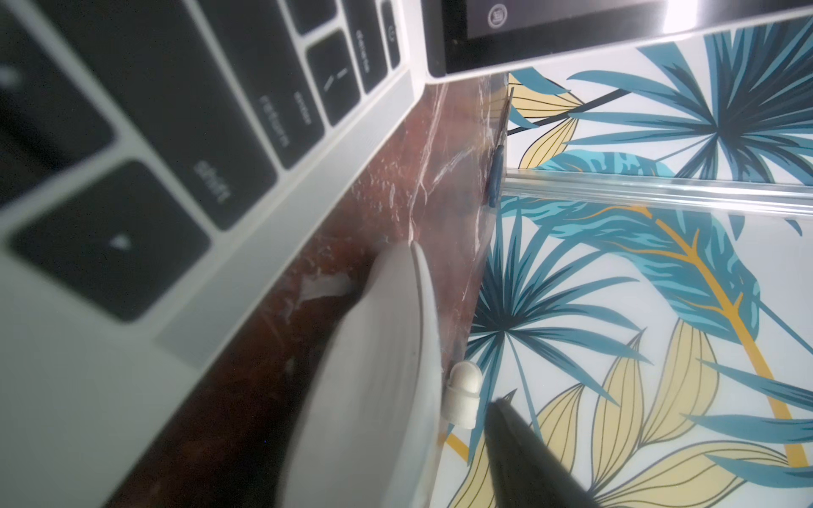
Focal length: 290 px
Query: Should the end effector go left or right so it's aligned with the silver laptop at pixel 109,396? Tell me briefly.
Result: The silver laptop at pixel 109,396? left.
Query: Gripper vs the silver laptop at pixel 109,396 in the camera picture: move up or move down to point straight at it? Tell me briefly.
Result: The gripper should go up.
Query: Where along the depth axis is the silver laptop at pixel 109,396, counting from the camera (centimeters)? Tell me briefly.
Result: The depth is 4.1 centimetres.
